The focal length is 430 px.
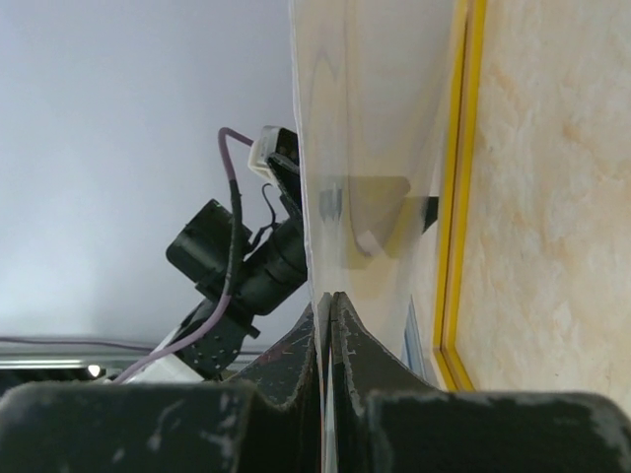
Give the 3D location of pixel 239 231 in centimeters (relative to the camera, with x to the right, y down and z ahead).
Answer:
(-7.0, -0.5, 40.0)

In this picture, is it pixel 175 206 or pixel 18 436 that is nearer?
pixel 18 436

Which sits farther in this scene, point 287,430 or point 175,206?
point 175,206

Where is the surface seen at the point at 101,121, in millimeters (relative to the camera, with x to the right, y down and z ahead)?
(-263, -142, 540)

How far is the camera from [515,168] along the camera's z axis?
0.862 ft

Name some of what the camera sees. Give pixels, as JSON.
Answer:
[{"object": "clear sheet", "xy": [367, 119]}]

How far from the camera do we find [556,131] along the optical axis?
0.212 m

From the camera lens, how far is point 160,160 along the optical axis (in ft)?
1.894

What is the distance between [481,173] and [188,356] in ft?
1.051

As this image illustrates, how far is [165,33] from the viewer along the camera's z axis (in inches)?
18.34

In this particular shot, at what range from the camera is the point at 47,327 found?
0.837m

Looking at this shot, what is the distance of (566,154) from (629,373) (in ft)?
0.344

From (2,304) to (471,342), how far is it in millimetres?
817

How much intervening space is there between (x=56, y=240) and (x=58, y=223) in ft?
0.136

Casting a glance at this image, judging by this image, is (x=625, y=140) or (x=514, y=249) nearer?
(x=625, y=140)

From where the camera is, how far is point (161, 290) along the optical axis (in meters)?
0.759

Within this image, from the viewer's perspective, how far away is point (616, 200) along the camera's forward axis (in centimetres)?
16.5

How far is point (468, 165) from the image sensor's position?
348 millimetres
